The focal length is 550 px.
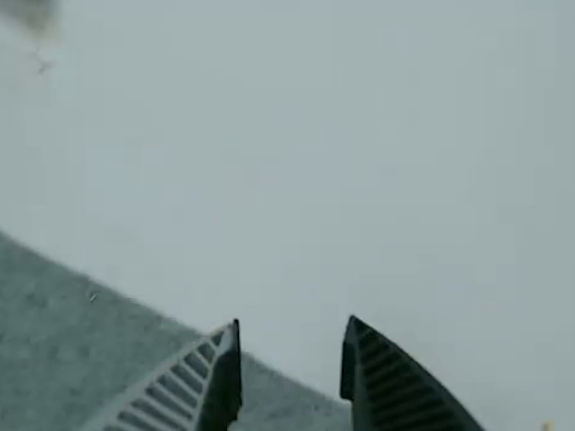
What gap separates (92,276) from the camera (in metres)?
0.399

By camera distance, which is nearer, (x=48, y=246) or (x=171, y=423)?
(x=171, y=423)

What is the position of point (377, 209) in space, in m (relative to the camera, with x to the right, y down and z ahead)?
(0.065, -0.004, 0.400)

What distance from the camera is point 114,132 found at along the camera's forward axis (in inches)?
17.08

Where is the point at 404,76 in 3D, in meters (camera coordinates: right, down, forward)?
(0.074, -0.087, 0.354)

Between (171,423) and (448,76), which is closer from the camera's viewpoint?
(171,423)

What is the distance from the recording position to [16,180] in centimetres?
42.5

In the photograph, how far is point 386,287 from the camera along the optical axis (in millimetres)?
422

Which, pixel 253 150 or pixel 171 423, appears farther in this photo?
pixel 253 150

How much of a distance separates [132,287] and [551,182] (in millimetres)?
297

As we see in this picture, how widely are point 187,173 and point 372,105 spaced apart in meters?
0.153

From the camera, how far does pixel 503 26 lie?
0.320 m

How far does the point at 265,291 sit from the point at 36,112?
0.231 metres

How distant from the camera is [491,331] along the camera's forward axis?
410 mm

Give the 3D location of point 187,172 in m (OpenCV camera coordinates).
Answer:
(-0.078, -0.033, 0.432)

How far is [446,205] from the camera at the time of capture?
385mm

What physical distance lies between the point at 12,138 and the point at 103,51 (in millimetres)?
118

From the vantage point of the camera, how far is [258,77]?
38.4 cm

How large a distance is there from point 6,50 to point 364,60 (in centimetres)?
27.2

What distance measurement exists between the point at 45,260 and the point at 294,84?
21.3cm

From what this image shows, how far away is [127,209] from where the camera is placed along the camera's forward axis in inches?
18.03
